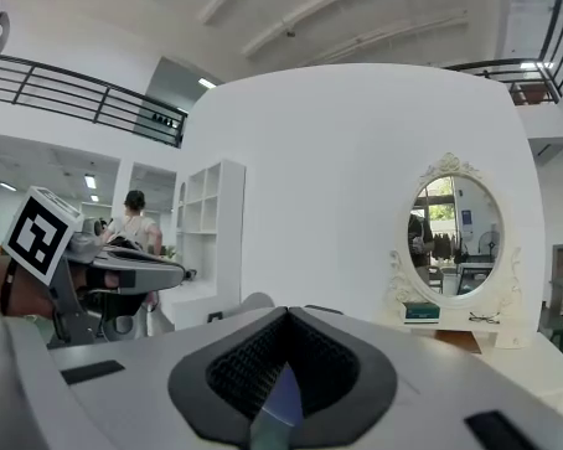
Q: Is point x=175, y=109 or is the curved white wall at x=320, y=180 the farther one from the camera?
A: Point x=175, y=109
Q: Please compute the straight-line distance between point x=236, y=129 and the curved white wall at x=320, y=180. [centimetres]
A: About 128.1 cm
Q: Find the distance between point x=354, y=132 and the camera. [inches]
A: About 40.9 in
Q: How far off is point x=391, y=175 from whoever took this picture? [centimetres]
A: About 88.7 cm
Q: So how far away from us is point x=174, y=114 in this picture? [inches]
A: About 128.2 in
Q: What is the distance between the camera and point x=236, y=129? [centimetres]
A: About 188.3 cm
